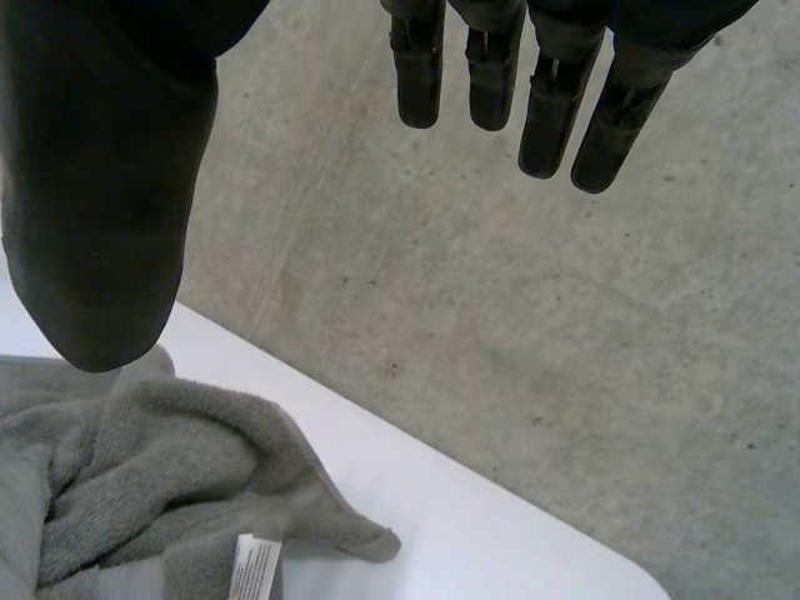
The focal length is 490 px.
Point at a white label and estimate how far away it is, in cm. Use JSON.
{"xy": [256, 555], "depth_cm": 29.8}
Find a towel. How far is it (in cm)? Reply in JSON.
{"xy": [138, 469], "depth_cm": 32.6}
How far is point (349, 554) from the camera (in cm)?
44.0
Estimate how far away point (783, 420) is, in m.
0.576
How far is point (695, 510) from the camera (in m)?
0.614
